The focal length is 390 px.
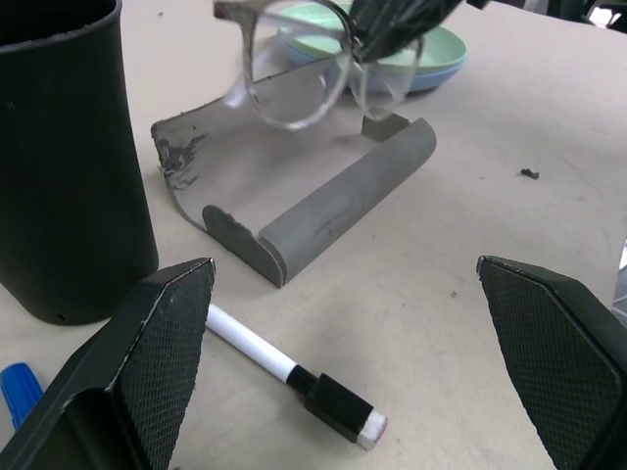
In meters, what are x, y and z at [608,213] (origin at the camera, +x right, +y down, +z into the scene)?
(0.197, -0.016, 0.257)

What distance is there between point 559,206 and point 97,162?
0.27 m

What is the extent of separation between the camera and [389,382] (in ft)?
0.54

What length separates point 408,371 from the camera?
0.554 ft

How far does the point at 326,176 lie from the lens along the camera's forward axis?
0.25 metres

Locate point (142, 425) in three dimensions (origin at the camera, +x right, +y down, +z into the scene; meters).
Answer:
(-0.028, 0.030, 0.062)

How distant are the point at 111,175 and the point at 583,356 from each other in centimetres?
14.3

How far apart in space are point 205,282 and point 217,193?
14.0 centimetres

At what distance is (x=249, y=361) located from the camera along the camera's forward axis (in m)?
0.17

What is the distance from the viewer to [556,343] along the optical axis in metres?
0.07

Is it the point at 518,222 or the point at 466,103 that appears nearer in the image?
the point at 518,222

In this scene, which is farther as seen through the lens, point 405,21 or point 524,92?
point 524,92

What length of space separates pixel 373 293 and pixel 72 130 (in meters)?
0.14

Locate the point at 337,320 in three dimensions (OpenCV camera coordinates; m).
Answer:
(0.011, 0.040, 0.185)

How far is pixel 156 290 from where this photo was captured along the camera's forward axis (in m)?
0.07

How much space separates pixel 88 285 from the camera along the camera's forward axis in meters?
0.15

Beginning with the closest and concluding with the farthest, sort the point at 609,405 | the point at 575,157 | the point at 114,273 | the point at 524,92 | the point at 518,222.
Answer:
1. the point at 609,405
2. the point at 114,273
3. the point at 518,222
4. the point at 575,157
5. the point at 524,92

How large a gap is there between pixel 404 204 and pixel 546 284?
0.578 ft

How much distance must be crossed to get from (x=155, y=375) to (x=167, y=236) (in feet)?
0.51

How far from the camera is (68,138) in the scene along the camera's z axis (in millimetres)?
116

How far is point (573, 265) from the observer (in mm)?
221

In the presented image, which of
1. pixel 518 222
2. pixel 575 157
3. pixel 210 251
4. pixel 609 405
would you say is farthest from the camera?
pixel 575 157

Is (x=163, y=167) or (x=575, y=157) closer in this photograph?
(x=163, y=167)
